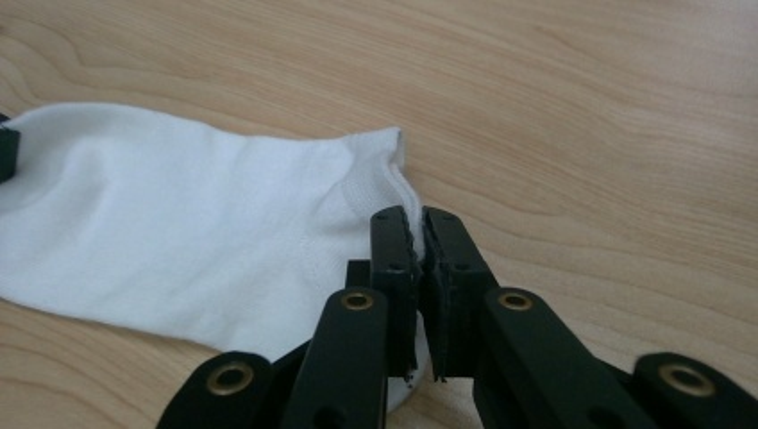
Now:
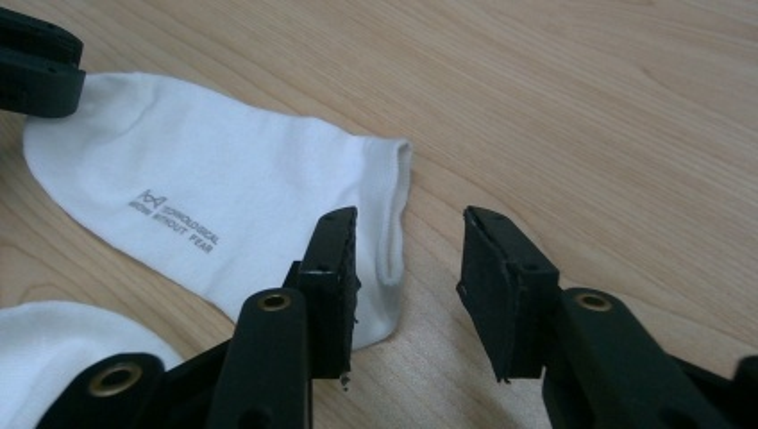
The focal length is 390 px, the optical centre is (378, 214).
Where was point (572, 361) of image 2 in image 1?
on the gripper
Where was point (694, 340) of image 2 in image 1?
[145, 80]
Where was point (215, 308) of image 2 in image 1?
out of view
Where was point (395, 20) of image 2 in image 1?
out of view
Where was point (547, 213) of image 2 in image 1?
[86, 33]
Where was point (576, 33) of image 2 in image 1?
out of view
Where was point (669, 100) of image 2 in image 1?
out of view
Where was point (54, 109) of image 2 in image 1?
moved
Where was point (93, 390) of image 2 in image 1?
on the gripper
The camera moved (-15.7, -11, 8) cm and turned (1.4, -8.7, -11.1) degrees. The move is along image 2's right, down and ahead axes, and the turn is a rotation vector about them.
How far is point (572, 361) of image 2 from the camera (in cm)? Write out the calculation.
In image 1: it moves with the camera, so can't triangulate
Depth ≈ 6.2 cm
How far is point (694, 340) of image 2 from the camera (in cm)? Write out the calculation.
In image 1: (145, 80)
Lens distortion: small
With the camera's turn undone = (145, 80) rotated by (-1.4, 8.7, 11.1) degrees = (247, 66)
Shift in x = 247 - 694 = -447 px
Pixels from centre = 247 - 378 = -131 px
Depth = (focal length × move right - pixels from centre × move ahead) / shift = (390 × (-15.7) - (-131) × 8) / (-447) = (-6123 - (-1048)) / (-447) = -5075 / (-447) = 11.4 cm
